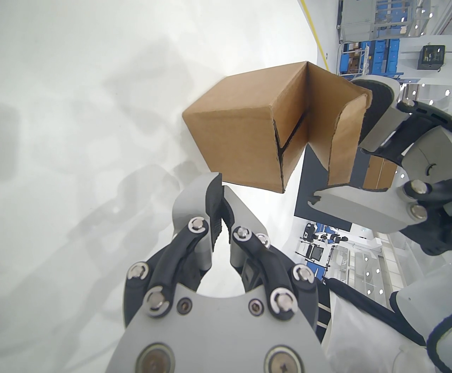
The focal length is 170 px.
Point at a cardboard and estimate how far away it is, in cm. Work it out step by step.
Pixel: (251, 127)
Edge pixels: (195, 141), (363, 116)
Apparent size = √((363 - 195)² + (141 - 116)²) = 170 px
Real size ≈ 12.1 cm
Distance from the camera = focal length · real size / apparent size = 170 · 12.1 / 170 = 12.1 cm
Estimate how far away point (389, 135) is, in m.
0.11
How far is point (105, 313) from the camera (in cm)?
11.6
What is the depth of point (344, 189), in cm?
8.3
